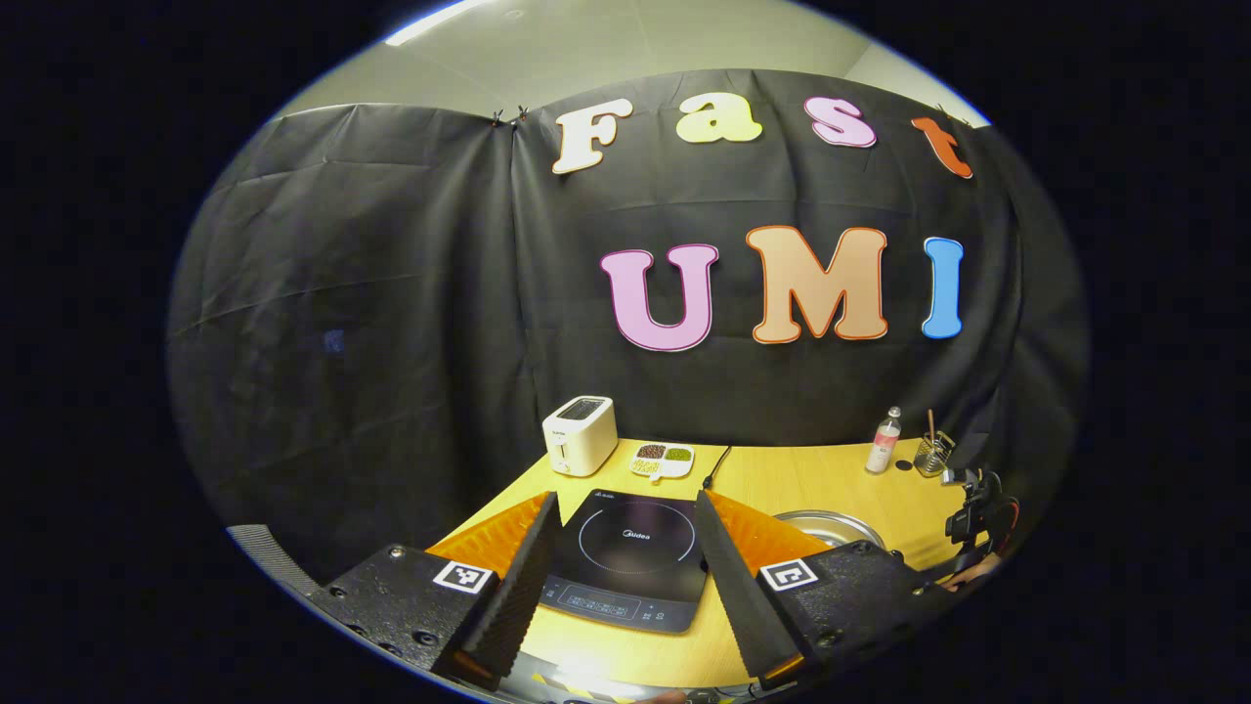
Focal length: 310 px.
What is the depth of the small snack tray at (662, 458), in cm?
77.2
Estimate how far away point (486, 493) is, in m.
0.75
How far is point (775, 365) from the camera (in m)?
0.69
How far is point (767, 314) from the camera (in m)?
0.66
